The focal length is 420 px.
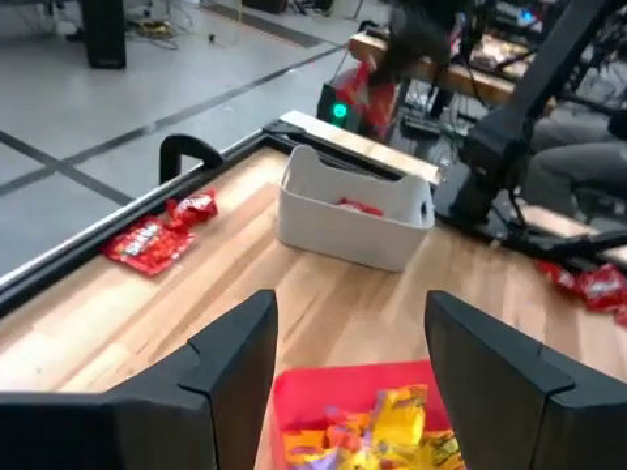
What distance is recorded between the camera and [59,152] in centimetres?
209.9

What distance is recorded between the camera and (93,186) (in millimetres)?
1941

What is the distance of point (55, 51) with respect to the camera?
119.39 inches

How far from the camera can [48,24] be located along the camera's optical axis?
3.32 m

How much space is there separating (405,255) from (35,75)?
3048 mm

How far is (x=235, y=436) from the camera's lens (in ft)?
0.22

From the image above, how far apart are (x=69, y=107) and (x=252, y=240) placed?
245.5 cm

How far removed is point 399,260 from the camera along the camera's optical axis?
1.760 feet

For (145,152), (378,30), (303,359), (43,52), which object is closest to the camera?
(303,359)

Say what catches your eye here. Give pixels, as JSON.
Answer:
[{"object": "table", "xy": [491, 307]}]

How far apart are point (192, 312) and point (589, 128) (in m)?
1.73

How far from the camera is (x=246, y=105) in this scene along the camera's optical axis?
3.02 metres

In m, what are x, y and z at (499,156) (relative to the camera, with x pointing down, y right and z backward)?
(-0.108, 0.255, -0.575)

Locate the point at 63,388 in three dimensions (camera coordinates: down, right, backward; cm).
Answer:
(12.7, -20.8, -34.9)

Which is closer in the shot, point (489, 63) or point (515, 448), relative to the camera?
point (515, 448)

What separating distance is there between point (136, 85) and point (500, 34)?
2.29 meters

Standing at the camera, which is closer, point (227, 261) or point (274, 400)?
point (274, 400)

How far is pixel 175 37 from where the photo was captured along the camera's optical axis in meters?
3.83
